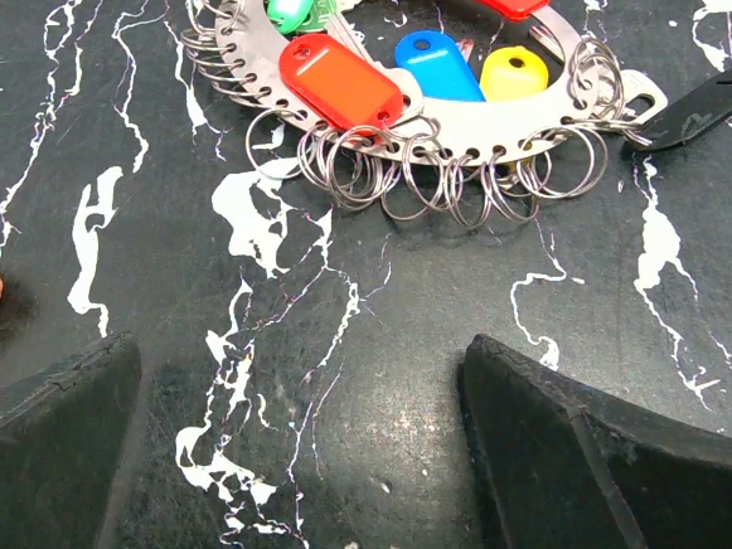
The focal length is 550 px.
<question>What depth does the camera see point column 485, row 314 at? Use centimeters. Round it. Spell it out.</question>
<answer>Sixteen centimetres</answer>
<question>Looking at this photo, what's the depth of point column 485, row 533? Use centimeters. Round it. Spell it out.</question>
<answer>Fourteen centimetres</answer>
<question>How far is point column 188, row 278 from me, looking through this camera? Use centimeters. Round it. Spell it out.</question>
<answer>Sixteen centimetres</answer>
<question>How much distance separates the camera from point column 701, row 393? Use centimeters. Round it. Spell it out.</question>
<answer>Sixteen centimetres</answer>
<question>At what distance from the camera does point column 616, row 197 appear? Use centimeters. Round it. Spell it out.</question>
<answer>Eighteen centimetres</answer>
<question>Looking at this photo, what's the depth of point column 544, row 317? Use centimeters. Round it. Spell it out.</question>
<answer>Sixteen centimetres</answer>
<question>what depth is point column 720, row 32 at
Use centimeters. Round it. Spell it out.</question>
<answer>Twenty-one centimetres</answer>
